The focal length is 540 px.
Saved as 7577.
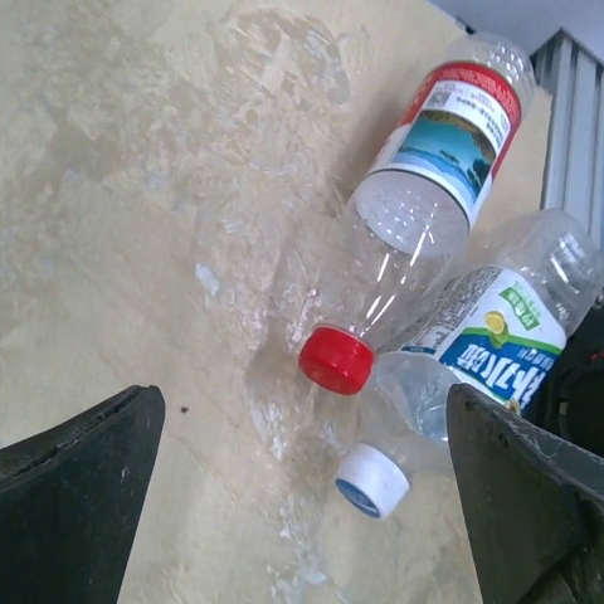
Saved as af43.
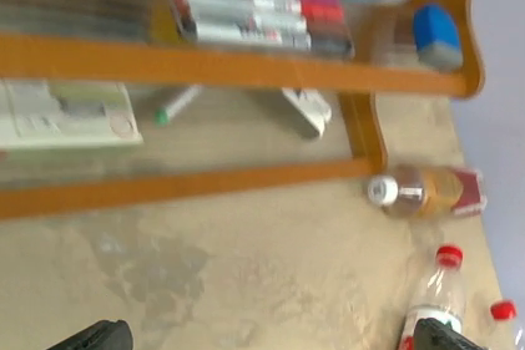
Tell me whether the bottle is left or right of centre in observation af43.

right

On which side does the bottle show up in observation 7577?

right

